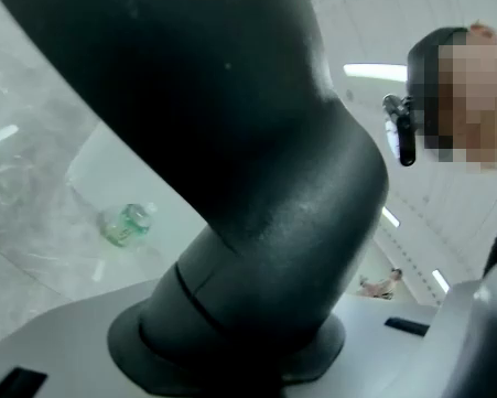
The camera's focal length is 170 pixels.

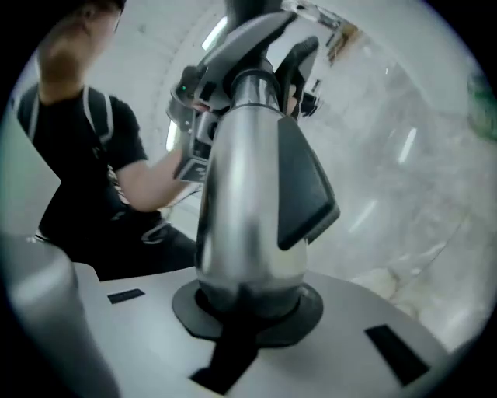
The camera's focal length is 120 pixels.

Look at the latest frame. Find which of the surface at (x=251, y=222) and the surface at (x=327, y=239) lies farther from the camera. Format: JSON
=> {"estimate": "surface at (x=327, y=239)"}
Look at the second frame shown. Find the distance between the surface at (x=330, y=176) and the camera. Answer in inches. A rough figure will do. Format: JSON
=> {"estimate_in": 24}
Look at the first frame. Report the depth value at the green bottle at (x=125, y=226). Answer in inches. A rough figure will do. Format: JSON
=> {"estimate_in": 15}
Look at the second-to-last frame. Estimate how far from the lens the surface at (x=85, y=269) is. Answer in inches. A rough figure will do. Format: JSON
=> {"estimate_in": 12}
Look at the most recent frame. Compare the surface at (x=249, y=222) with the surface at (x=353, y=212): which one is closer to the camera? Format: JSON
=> {"estimate": "surface at (x=249, y=222)"}
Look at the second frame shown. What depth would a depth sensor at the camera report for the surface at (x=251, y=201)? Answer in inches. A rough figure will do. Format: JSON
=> {"estimate_in": 3}
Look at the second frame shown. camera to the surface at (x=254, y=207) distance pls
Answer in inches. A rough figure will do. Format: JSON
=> {"estimate_in": 3}
